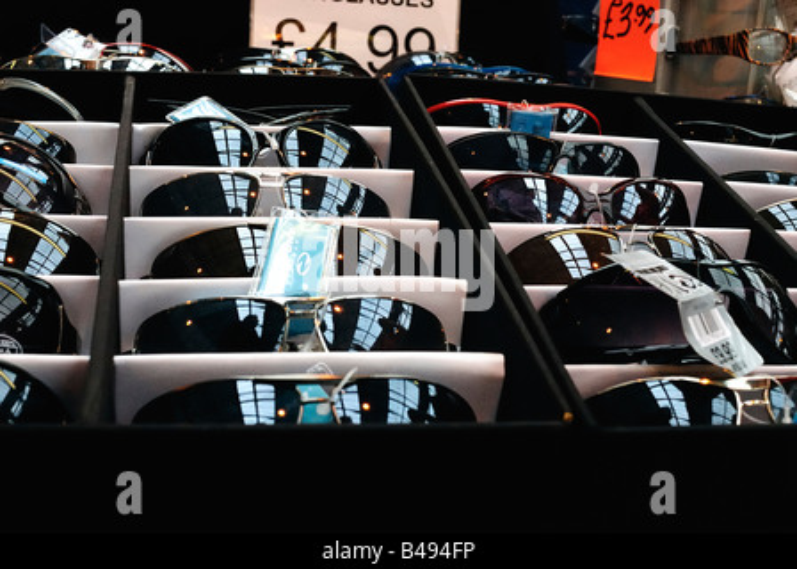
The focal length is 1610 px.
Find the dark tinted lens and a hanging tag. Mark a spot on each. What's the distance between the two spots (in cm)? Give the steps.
Dark tinted lens: pixel (614, 320), depth ≈ 70.3 cm
Hanging tag: pixel (696, 312), depth ≈ 67.4 cm
Gap across the image ≈ 3.1 cm
Depth gap = 70.3 − 67.4 = 2.9 cm
Distance = √(gap across the image² + depth gap²) = √(3.1² + 2.9²) = 4.2 cm
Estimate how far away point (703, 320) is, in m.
0.671
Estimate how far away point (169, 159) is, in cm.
86.0
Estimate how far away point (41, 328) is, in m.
0.676
